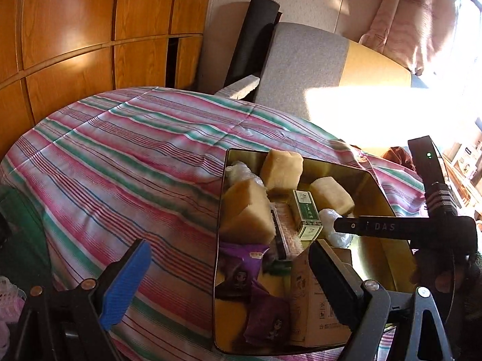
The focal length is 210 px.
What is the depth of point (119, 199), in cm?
27.5
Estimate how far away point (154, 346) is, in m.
0.146
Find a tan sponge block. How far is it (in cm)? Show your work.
Position in the image: (280, 174)
Edge pixels: (261, 170), (301, 174)
Size in the image = sqrt((301 - 261)**2 + (174 - 170)**2) = 40 px
Physical size ~ 6.2 cm
Distance from the camera = focal length * physical size / size in the image = 210 * 6.2 / 40 = 32.5 cm
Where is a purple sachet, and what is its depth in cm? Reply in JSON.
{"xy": [239, 261], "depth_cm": 19.4}
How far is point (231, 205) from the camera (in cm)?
23.7
